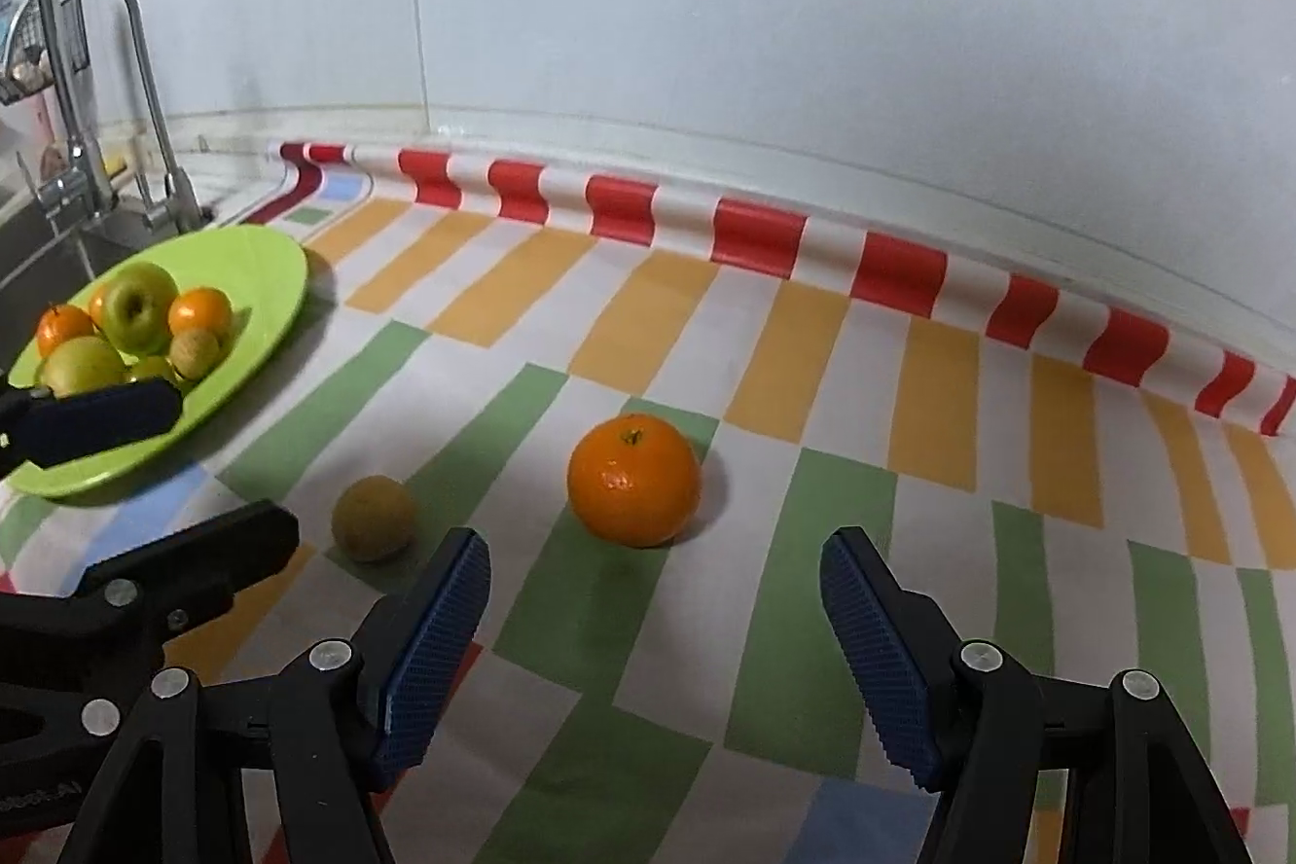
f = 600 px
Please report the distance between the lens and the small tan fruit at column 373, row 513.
16.4 cm
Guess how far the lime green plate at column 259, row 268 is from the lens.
28.4 cm
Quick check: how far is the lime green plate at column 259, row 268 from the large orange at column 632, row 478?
26.2 cm
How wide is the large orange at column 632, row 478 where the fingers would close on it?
4.1 cm
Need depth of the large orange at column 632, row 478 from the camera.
17.0 cm
